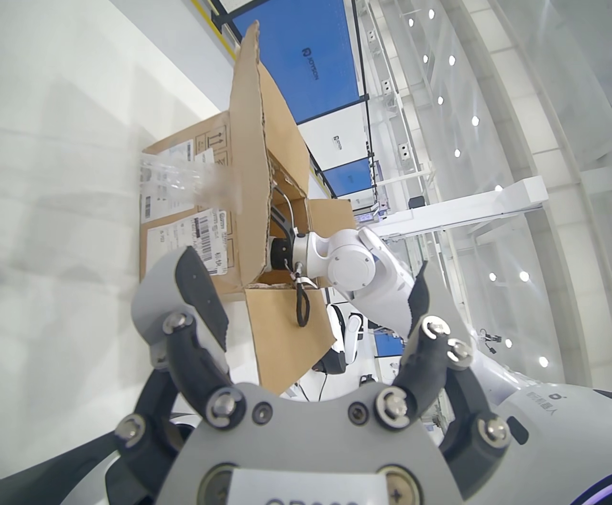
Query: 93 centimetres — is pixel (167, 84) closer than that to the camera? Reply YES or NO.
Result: YES.
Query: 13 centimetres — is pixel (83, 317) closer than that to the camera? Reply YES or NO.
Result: NO.
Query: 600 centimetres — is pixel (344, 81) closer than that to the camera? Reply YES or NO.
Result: YES.
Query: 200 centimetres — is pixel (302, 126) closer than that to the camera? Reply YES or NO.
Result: NO.
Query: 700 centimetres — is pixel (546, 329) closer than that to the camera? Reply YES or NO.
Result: YES.
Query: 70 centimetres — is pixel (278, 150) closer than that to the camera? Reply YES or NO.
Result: YES.
